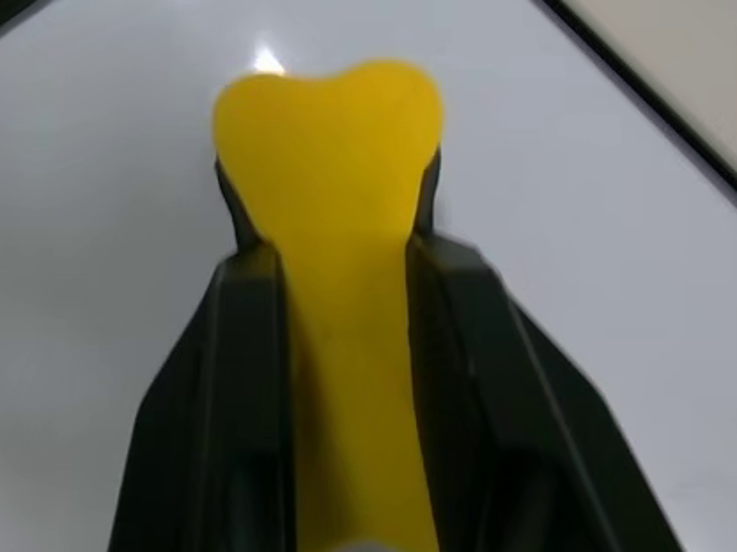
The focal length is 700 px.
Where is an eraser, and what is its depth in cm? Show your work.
Position in the image: (330, 172)
Endpoints: (328, 77), (334, 551)
Size in the image = √((334 - 328)² + (551 - 77)²) = 474 px
Physical size ≈ 6.8 cm
Depth = focal length · physical size / size in the image = 700 · 6.8 / 474 = 10.0 cm
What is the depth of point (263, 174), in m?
0.102
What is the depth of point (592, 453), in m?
0.063
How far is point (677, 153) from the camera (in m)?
0.118
